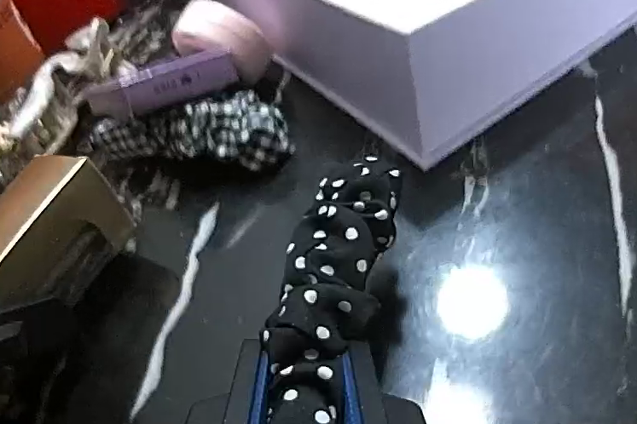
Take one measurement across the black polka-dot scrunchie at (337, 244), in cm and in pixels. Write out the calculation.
True span ≈ 2.1 cm
Edge pixels: (267, 323), (354, 340)
Span in the image = √((354 − 267)² + (340 − 323)²) = 89 px
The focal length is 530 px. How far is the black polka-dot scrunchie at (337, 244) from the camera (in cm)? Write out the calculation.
Depth = focal length × true span / span in the image = 530 × 2.1 / 89 = 12.5 cm
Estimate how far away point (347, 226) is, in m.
0.13
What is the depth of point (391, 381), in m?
0.15
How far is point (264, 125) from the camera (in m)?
0.21
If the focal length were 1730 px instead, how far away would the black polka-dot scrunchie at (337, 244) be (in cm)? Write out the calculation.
Depth = focal length × true span / span in the image = 1730 × 2.1 / 89 = 40.8 cm
